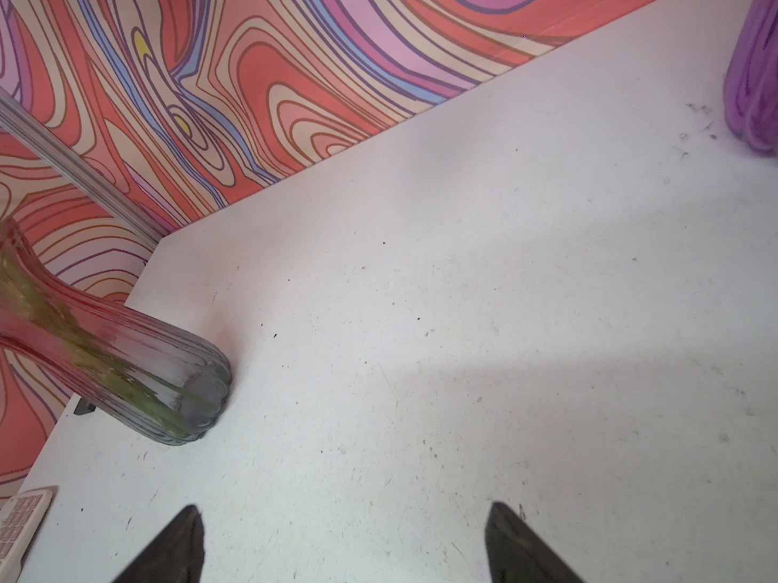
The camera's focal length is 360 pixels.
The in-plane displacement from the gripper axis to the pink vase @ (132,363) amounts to 0.170 m left and 0.080 m down.
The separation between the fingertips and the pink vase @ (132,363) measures 0.271 m.
